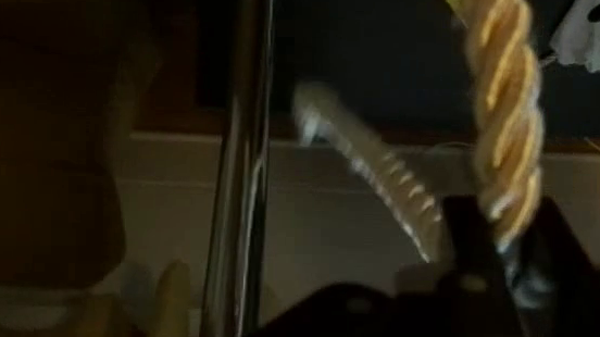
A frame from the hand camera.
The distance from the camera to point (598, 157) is 2.05 meters.
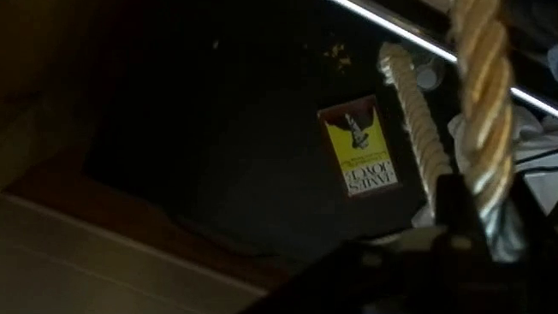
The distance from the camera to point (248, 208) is 1.22 meters.
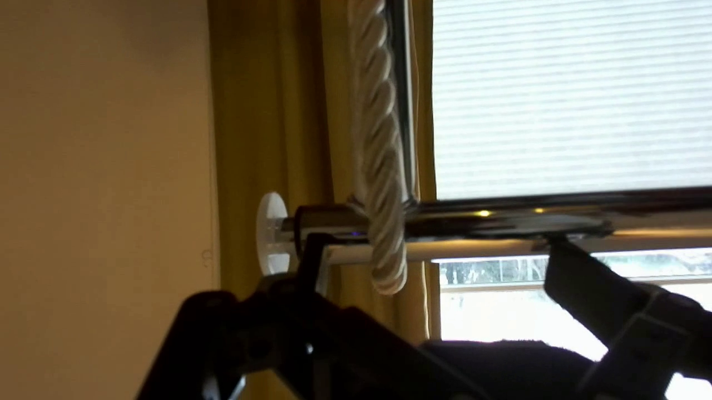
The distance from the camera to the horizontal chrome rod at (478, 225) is 0.14 meters.
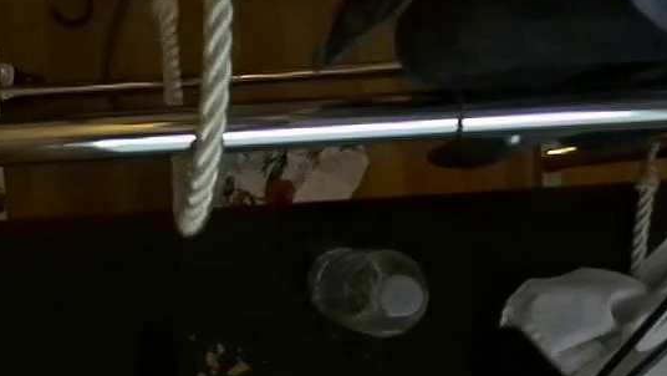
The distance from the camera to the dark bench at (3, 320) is 0.79 meters.
